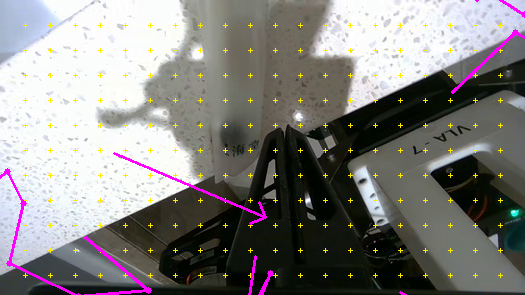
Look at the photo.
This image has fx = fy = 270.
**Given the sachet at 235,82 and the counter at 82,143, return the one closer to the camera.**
sachet

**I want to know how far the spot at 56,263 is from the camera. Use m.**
0.583

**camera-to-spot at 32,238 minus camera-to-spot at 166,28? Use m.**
0.085

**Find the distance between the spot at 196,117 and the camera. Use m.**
0.175

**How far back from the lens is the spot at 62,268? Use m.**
0.592

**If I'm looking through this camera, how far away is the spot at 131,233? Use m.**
0.681

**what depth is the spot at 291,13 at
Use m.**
0.145

